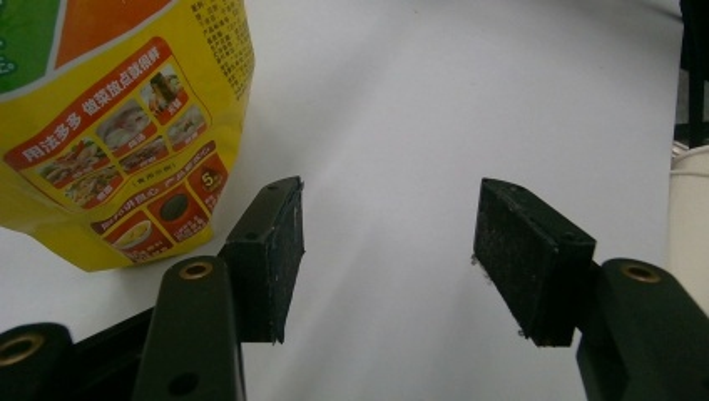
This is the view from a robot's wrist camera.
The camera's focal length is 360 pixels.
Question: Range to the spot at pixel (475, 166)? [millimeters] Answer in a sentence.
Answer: The spot at pixel (475, 166) has a depth from the camera of 219 mm.

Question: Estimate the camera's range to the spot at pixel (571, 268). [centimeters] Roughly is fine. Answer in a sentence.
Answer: The depth of the spot at pixel (571, 268) is 7 cm.

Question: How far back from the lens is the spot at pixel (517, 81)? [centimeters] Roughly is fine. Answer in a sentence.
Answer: In camera coordinates, the spot at pixel (517, 81) has a depth of 26 cm.

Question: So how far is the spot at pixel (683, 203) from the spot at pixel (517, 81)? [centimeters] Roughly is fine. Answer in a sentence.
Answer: The segment joining the spot at pixel (683, 203) and the spot at pixel (517, 81) has a length of 13 cm.

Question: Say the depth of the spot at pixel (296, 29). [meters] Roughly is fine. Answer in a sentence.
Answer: The camera is separated from the spot at pixel (296, 29) by 0.25 m.

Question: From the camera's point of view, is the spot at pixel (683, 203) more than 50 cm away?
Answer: no

